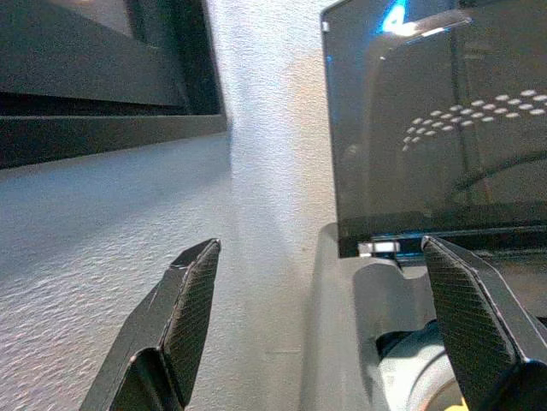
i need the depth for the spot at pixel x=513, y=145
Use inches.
14.9
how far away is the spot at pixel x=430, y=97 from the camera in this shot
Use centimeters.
38.5
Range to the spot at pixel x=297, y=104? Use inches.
22.7
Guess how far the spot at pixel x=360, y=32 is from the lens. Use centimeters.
38.8
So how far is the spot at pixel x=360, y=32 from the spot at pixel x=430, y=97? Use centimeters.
10.7
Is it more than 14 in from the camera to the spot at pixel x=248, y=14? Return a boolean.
true
